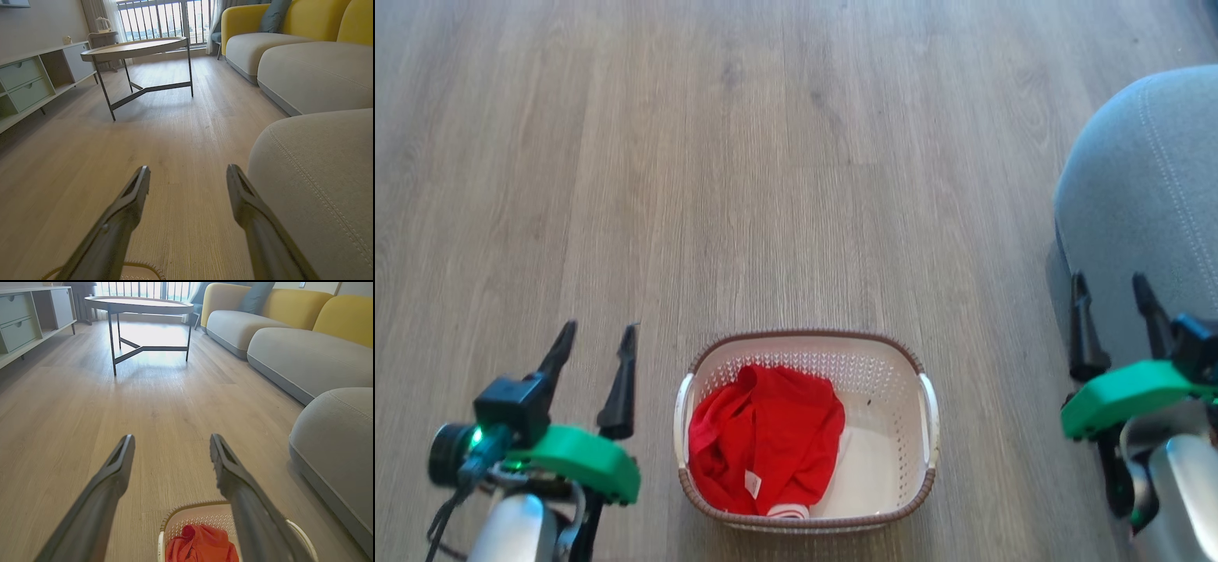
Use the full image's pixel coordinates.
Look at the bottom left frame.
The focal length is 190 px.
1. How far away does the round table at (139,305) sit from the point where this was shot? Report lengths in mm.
1096
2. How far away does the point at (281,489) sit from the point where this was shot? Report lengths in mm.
713
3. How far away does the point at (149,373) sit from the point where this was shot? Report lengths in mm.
1430
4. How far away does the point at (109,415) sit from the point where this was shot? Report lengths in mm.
974
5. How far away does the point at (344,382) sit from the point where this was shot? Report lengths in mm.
935
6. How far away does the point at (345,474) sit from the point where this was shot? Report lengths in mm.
537
